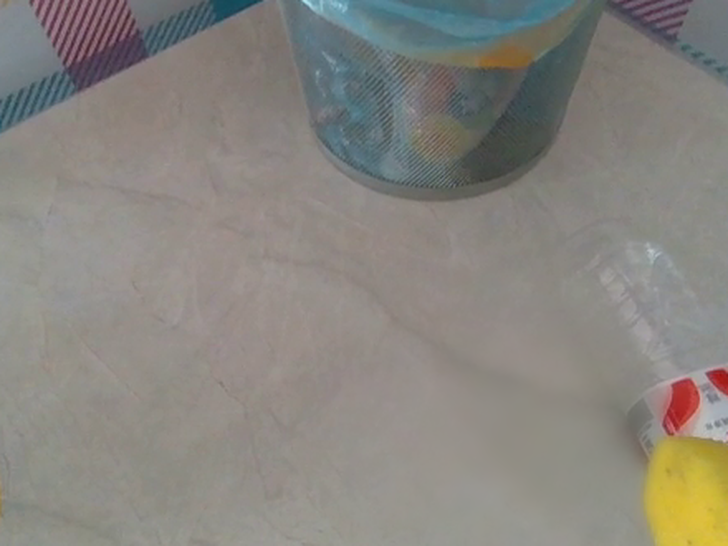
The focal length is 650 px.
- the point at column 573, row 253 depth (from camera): 476 millimetres.
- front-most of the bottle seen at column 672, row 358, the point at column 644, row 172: The bottle seen at column 672, row 358.
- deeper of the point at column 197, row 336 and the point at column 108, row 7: The point at column 108, row 7.
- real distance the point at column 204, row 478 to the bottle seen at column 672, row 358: 304 millimetres.
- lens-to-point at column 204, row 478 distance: 405 millimetres.
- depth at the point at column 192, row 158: 543 millimetres.
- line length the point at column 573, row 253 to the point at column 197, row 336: 273 millimetres.
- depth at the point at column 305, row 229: 498 millimetres.
